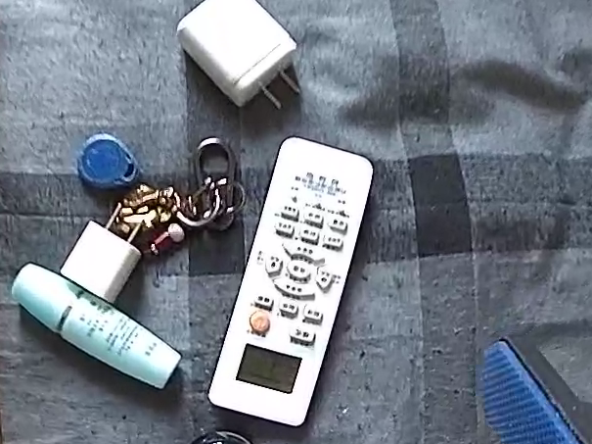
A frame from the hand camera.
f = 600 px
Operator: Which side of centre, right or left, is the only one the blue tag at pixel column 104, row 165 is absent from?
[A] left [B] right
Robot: [B] right
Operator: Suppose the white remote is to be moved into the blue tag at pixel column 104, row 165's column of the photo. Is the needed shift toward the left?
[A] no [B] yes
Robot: [B] yes
